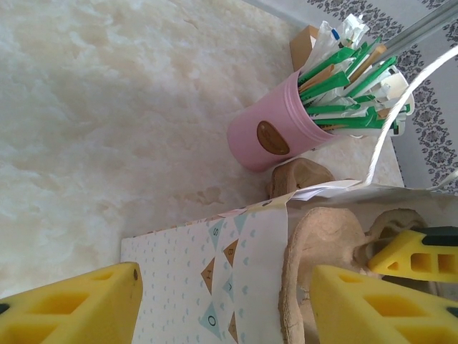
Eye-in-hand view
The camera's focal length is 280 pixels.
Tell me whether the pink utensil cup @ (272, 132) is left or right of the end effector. right
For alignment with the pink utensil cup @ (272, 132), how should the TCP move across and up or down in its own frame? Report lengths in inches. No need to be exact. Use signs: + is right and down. (2, 2)
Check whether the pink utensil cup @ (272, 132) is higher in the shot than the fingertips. yes
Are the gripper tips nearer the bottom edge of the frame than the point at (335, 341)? no
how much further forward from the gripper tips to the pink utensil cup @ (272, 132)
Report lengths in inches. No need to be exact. 12
